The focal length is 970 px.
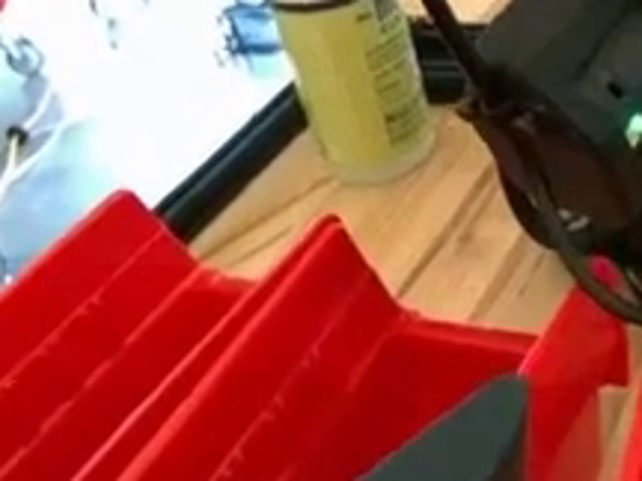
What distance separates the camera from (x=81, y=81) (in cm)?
366.2

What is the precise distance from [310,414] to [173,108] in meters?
3.052

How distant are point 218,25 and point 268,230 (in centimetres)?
332.1

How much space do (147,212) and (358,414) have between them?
130 mm

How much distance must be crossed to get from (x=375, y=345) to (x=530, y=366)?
11.1 cm

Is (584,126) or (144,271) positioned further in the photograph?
(144,271)

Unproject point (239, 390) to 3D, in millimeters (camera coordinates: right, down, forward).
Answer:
(-23, 46, 309)

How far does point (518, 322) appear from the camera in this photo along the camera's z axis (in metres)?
0.433

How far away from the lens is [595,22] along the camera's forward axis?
265mm

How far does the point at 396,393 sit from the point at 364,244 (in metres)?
0.156

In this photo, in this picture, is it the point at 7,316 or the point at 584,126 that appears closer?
the point at 584,126

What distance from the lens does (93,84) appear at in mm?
3616

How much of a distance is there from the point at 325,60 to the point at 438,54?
0.150 metres

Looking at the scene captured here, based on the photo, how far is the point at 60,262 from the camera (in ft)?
1.288

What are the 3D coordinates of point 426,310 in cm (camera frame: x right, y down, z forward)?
(5.1, 3.3, 46.0)

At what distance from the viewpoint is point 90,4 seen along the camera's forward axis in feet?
12.835

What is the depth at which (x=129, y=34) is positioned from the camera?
3.918m

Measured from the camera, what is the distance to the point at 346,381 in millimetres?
353

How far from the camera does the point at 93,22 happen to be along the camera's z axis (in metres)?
3.982

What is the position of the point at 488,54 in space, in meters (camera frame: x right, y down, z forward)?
(0.047, -0.052, 0.269)
